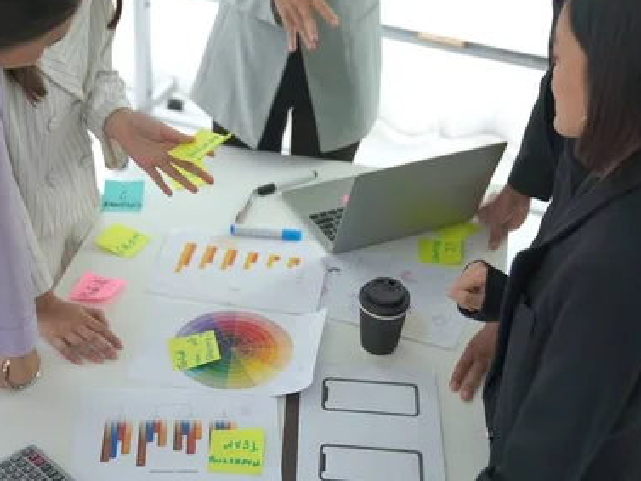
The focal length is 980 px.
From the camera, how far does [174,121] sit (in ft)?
11.2

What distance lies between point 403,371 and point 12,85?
0.68 meters

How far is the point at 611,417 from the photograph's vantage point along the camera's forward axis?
98cm

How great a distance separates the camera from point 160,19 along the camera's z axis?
3.42 metres

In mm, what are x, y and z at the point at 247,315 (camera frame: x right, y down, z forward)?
(-112, 114, 1489)

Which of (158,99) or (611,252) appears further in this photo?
(158,99)

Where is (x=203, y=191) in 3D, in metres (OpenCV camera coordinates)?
(-0.22, -0.09, 1.78)

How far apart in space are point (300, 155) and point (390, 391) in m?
0.79

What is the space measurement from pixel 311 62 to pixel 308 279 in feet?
1.86

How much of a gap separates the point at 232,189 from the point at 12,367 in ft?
1.98

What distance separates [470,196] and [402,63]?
5.31ft

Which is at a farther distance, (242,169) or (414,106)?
(414,106)

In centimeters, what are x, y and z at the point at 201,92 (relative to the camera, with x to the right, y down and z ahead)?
(-25, -31, 203)

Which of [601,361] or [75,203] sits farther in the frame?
[75,203]

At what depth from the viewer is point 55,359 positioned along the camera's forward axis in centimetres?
138

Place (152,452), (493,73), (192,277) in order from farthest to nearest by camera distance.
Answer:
(493,73), (192,277), (152,452)

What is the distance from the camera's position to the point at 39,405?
1.30 meters

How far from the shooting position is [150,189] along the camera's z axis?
177cm

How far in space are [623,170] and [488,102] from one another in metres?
2.32

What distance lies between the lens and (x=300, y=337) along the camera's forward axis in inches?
57.3

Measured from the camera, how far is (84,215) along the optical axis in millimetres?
1636

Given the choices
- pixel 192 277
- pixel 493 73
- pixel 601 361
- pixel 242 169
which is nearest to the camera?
pixel 601 361

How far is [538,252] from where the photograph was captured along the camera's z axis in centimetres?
108
